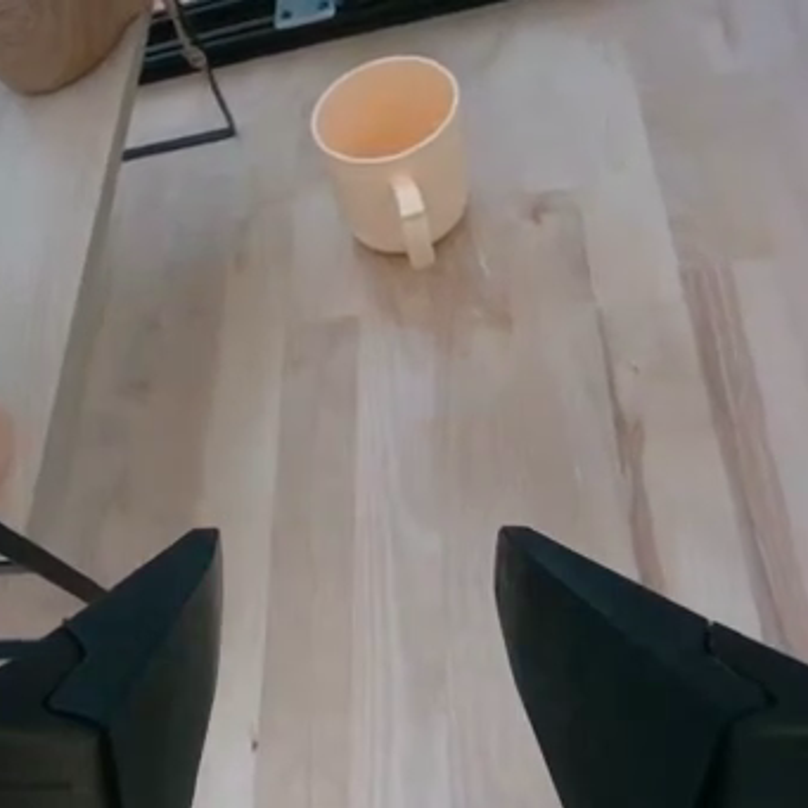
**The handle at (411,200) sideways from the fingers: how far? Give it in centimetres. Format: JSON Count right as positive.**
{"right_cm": 5.3}

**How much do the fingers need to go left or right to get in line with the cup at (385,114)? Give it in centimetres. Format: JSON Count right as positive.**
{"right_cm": 4.6}

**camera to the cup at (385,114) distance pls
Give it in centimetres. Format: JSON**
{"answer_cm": 48.0}

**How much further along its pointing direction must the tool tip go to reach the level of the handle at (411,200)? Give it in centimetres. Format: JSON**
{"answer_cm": 33.9}

